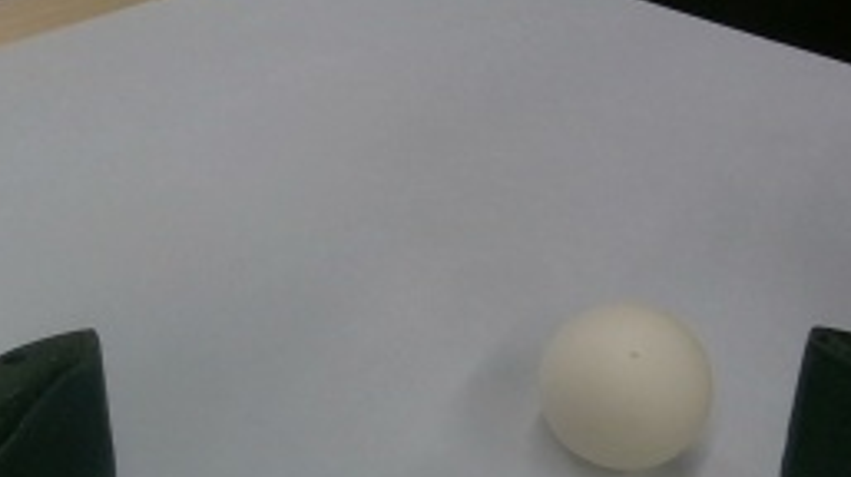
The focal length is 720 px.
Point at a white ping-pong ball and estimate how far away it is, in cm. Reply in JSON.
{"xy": [627, 372], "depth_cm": 15.7}
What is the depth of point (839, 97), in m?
0.33
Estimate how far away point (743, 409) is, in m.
0.20
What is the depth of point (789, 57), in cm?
35.9
